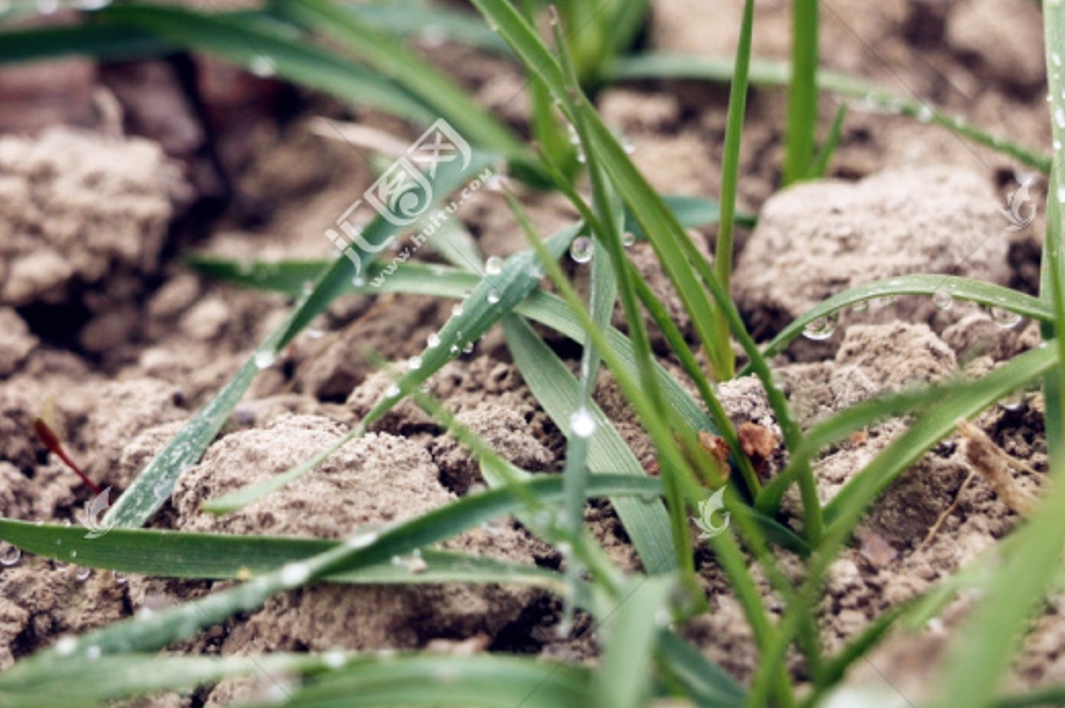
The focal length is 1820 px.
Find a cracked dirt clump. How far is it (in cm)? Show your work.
Pixel: (869, 238)
Endpoints: (736, 269), (1000, 207)
Apparent size = sqrt((1000 - 736)**2 + (269 - 207)**2) = 271 px
Actual size ~ 3.1 cm
Depth = focal length * actual size / apparent size = 1820 * 3.1 / 271 = 20.8 cm
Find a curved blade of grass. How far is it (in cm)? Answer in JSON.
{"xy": [179, 625], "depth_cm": 16.2}
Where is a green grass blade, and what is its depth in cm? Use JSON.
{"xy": [193, 547], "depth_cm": 17.6}
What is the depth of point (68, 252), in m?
0.22
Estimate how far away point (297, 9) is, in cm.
23.9
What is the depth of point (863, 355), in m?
0.19
